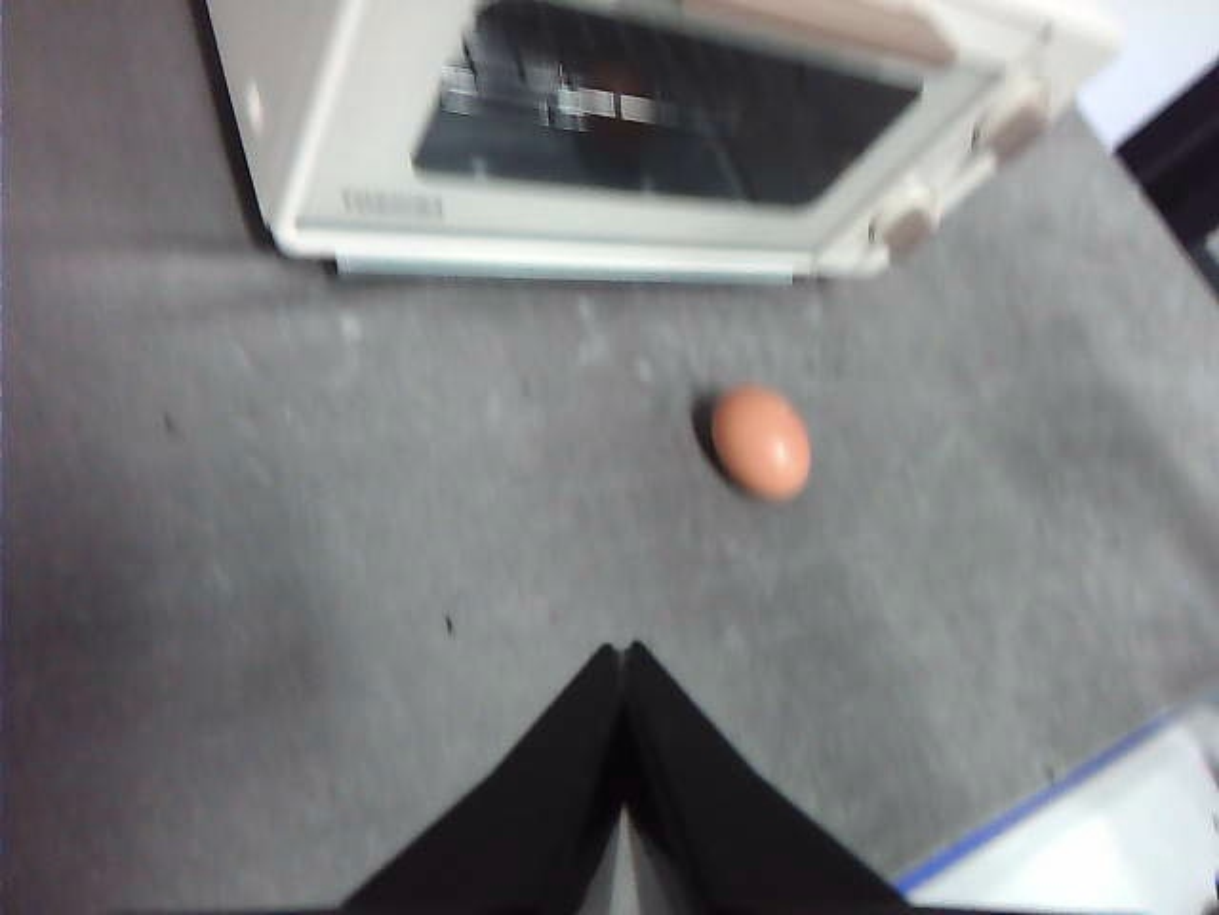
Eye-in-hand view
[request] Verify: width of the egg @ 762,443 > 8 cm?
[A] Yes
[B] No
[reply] [B] No
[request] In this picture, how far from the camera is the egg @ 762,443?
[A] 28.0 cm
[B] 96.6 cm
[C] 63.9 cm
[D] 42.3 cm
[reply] [D] 42.3 cm
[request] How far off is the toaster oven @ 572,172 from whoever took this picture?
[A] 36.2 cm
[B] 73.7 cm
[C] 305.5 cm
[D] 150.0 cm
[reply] [A] 36.2 cm
